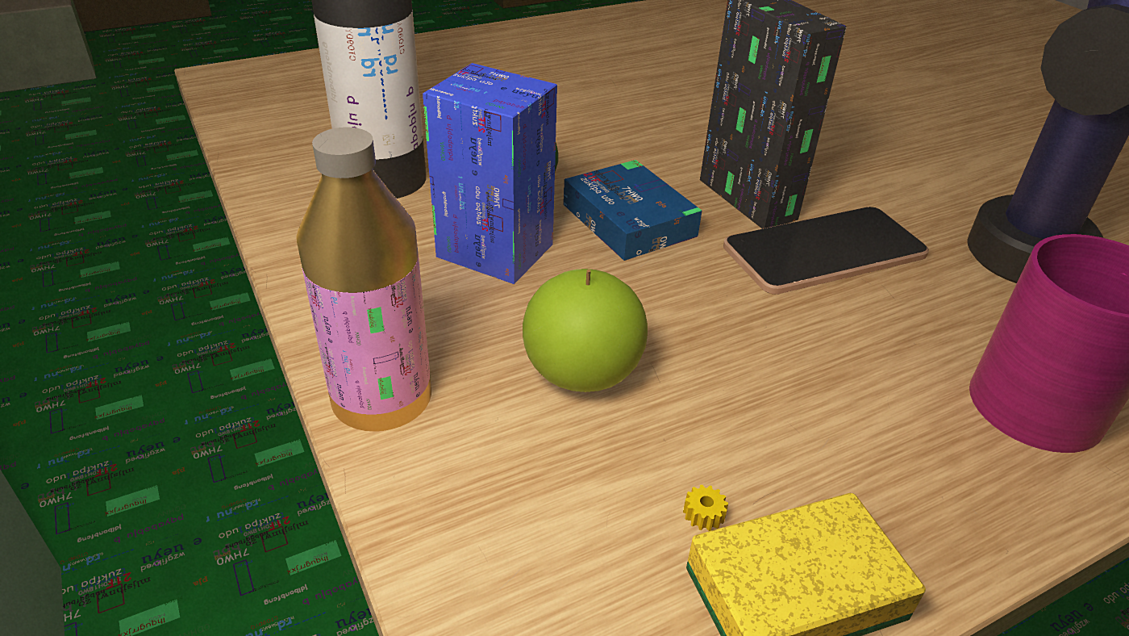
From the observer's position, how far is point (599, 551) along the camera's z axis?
443mm

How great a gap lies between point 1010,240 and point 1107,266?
0.422ft

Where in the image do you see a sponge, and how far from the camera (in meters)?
(804, 573), 0.405 meters

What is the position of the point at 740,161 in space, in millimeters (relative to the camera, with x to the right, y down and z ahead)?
(149, -133, 696)

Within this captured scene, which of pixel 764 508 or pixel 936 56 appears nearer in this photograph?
pixel 764 508

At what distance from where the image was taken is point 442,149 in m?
0.583

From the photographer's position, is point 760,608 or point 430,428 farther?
point 430,428

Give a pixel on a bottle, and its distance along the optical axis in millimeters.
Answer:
(364, 288), 437 millimeters

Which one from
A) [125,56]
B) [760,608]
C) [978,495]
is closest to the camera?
[760,608]

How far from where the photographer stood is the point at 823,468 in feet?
1.620

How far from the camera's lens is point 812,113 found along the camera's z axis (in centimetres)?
63.9

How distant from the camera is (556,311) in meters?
0.495

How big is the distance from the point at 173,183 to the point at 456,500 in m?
1.983

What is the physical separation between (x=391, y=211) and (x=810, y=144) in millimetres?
376

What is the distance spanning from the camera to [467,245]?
2.051ft

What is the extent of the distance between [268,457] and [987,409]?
1223mm

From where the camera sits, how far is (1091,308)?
0.449 m

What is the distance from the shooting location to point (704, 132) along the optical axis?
32.80 inches

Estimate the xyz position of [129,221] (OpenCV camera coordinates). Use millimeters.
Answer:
(-1059, -235, 1999)
